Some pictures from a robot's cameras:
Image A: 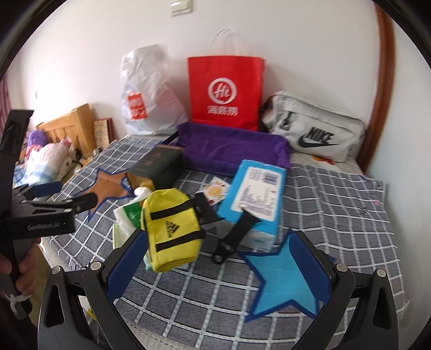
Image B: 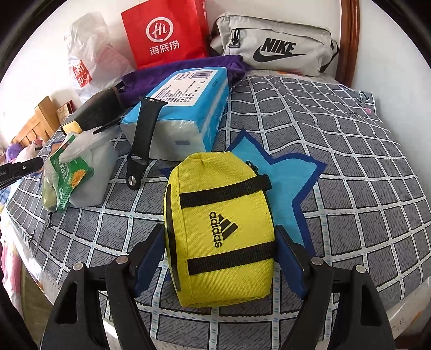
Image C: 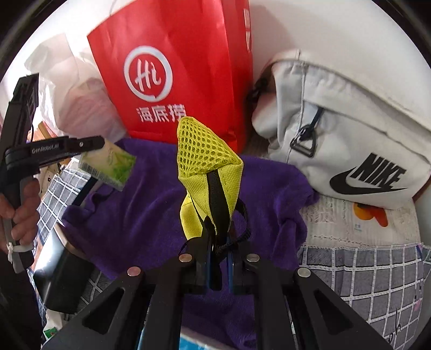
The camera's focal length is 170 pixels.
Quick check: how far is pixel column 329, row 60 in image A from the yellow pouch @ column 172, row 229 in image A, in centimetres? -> 69.7 cm or so.
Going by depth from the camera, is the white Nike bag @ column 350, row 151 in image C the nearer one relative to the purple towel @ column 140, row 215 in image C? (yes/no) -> yes
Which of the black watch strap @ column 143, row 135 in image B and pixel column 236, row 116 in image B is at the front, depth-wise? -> It looks like the black watch strap @ column 143, row 135 in image B is nearer.
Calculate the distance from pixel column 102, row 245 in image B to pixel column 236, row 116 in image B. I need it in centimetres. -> Around 22.4 cm.
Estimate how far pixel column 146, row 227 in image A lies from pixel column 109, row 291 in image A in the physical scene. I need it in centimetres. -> Around 15.6 cm, point to point.
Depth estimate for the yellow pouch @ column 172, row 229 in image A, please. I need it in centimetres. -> 20.2 cm, roughly.
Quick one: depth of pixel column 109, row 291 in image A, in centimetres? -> The depth is 5.2 cm.
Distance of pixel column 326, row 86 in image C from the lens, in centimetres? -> Maybe 12.6 cm.
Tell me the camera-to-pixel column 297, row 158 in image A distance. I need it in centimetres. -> The camera is 46.2 cm from pixel column 297, row 158 in image A.
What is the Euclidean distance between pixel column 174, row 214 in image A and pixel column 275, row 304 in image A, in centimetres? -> Around 19.0 cm, point to point.
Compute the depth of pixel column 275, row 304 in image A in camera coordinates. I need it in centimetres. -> Estimated at 17.2 cm.
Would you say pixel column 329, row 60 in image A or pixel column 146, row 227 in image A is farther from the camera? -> Pixel column 329, row 60 in image A is the more distant one.
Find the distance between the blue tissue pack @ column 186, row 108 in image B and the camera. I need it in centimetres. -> Depth: 13.7 cm.
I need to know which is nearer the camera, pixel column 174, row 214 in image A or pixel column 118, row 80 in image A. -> Pretty sure it's pixel column 174, row 214 in image A.
